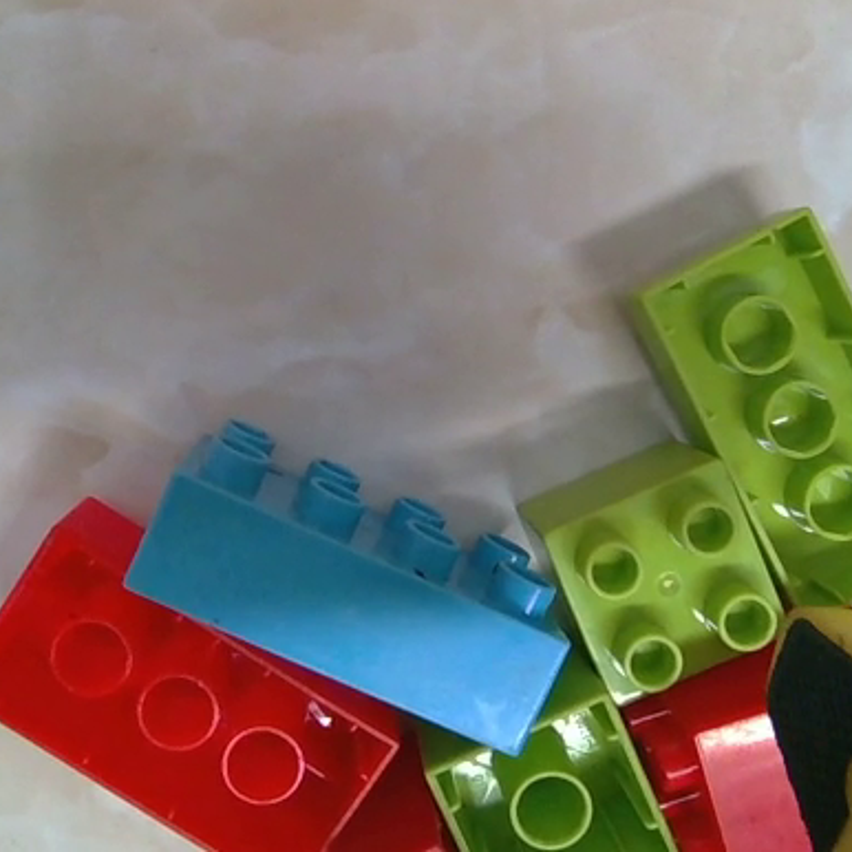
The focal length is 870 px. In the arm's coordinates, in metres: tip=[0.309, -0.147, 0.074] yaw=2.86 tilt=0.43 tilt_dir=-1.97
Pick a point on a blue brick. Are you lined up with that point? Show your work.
Blue brick: pixel (274, 555)
Spot straight below the gripper: (331, 562)
Gap right in the image ~ -0.009 m
Gap up in the image ~ 0.001 m
Image right, in the arm's axes = (cos(yaw), sin(yaw)) = (cos(2.86), sin(2.86)) = (-0.961, 0.278)
Image up, in the arm's axes = (-sin(yaw), cos(yaw)) = (-0.278, -0.961)
Move = gap right * image right + gap up * image up = -0.009 * (-0.961, 0.278) + 0.001 * (-0.278, -0.961) = (0.008, -0.003) m
New position = tip + move = (0.309, -0.147) + (0.008, -0.003) = (0.317, -0.150) m
Length of the move = sqrt(0.008**2 + (-0.003)**2) = 0.009 m
Lined up (within 0.02 m)? 0.009 < 0.02, so yes
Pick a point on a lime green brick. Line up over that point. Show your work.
Lime green brick: pixel (656, 559)
Spot straight below the gripper: (331, 562)
Gap right in the image ~ 0.052 m
Gap up in the image ~ -0.004 m
Image right, in the arm's axes = (cos(yaw), sin(yaw)) = (cos(2.86), sin(2.86)) = (-0.961, 0.278)
Image up, in the arm's axes = (-sin(yaw), cos(yaw)) = (-0.278, -0.961)
Move = gap right * image right + gap up * image up = 0.052 * (-0.961, 0.278) + (-0.004) * (-0.278, -0.961) = (-0.049, 0.018) m
New position = tip + move = (0.309, -0.147) + (-0.049, 0.018) = (0.260, -0.129) m
Length of the move = sqrt((-0.049)**2 + 0.018**2) = 0.052 m
Lined up already (within 0.02 m)? 0.052 >= 0.02, so no
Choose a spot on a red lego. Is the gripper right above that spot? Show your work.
Red lego: pixel (250, 753)
Spot straight below the gripper: (331, 562)
Gap right in the image ~ -0.013 m
Gap up in the image ~ -0.035 m
Image right, in the arm's axes = (cos(yaw), sin(yaw)) = (cos(2.86), sin(2.86)) = (-0.961, 0.278)
Image up, in the arm's axes = (-sin(yaw), cos(yaw)) = (-0.278, -0.961)
Move = gap right * image right + gap up * image up = -0.013 * (-0.961, 0.278) + (-0.035) * (-0.278, -0.961) = (0.022, 0.030) m
New position = tip + move = (0.309, -0.147) + (0.022, 0.030) = (0.331, -0.117) m
Length of the move = sqrt(0.022**2 + 0.030**2) = 0.037 m
Lined up (within 0.02 m)? 0.037 >= 0.02, so no
